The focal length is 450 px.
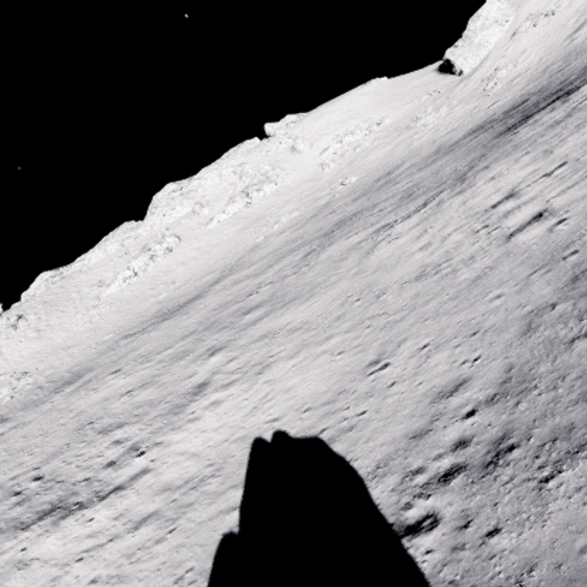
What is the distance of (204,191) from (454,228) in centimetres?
5847

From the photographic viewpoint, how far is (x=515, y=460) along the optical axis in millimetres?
9452

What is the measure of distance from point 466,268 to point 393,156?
37397 mm

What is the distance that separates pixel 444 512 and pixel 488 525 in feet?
3.26

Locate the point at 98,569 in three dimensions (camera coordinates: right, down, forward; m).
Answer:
(-6.04, 8.40, 14.07)

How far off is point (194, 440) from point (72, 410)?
13.7 m

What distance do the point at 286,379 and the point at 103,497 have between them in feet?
27.4

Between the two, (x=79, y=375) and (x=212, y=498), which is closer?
(x=212, y=498)

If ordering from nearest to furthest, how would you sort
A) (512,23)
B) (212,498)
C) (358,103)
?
(212,498) < (512,23) < (358,103)

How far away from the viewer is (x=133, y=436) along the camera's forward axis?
20860 millimetres

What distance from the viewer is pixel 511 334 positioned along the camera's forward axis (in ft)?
41.6

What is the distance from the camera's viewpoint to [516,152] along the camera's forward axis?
75.4 ft

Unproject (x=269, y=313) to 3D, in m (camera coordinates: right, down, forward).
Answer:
(-1.44, 1.02, 25.45)

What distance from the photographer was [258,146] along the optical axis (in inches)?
3051

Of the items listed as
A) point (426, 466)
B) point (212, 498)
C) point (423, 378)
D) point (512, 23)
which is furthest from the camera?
point (512, 23)

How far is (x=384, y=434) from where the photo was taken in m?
12.5

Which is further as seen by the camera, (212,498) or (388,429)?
(212,498)

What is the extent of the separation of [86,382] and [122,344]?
21.7ft

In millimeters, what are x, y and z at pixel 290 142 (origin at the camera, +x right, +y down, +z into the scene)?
(-648, -24808, 72215)

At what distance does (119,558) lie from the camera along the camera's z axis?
1410 cm

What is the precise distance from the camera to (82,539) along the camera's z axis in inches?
619

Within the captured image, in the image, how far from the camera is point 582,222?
14.5 meters

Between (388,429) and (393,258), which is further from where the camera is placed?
(393,258)
